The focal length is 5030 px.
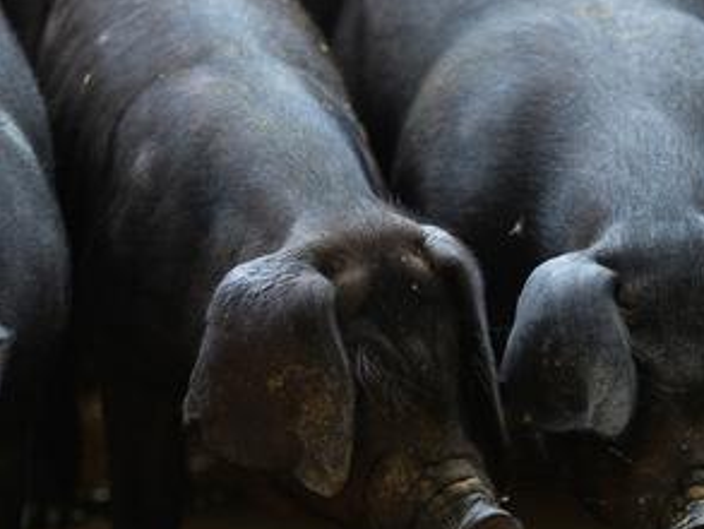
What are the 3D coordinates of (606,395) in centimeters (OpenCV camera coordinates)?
(48, 25, 953)

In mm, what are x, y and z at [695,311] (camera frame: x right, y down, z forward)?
(670, 91, 9802)

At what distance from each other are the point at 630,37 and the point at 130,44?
1.11 metres

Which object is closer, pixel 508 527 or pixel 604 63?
pixel 508 527

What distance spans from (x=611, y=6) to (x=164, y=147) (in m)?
1.47

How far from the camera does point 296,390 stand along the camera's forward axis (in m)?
9.09

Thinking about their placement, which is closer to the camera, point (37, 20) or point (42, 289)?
point (42, 289)

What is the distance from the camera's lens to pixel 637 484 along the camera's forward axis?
382 inches

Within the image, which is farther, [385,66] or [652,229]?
[385,66]

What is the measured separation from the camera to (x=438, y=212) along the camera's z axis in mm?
10897

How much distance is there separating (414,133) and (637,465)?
5.70 ft

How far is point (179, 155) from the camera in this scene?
10289 mm

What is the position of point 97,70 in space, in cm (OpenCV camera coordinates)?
(-57, -43, 1118)

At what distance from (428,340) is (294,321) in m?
0.39

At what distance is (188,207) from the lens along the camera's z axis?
10.2 metres

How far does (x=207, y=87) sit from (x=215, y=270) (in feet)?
2.30

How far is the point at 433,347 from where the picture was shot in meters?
9.35

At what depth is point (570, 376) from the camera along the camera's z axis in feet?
31.6

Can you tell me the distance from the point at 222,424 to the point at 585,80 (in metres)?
1.96

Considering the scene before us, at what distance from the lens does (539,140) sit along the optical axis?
10745 mm

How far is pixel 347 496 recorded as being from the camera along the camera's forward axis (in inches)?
366
